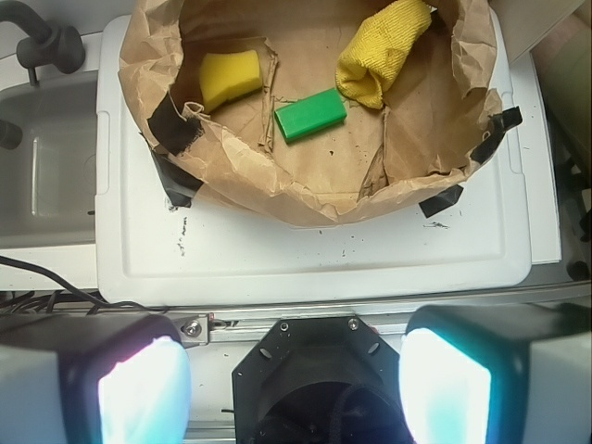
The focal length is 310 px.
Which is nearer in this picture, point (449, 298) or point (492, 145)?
point (492, 145)

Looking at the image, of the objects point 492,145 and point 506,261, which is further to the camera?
point 506,261

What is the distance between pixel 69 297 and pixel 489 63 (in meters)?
0.39

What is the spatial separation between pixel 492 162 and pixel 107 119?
0.37 meters

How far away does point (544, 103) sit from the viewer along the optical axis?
0.30 metres

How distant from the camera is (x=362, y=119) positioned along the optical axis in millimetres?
291

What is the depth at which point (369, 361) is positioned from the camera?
24.2cm

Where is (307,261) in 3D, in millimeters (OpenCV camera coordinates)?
(10, 36, 278)

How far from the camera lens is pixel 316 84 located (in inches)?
11.49

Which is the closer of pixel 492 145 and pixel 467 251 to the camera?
pixel 492 145

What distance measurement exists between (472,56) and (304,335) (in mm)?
240

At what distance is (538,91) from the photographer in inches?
11.84

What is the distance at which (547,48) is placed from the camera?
11.93 inches

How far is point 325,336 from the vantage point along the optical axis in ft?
0.84

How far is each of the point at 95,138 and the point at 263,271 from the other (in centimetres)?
21.2

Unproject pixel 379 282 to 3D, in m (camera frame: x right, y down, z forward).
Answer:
(0.075, 0.054, 0.277)

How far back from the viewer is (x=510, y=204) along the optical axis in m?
0.29

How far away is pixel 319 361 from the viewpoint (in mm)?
217

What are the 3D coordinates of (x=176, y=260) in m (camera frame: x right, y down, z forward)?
(-0.110, 0.035, 0.275)

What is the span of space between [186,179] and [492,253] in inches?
10.81

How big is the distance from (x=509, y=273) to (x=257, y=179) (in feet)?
0.85
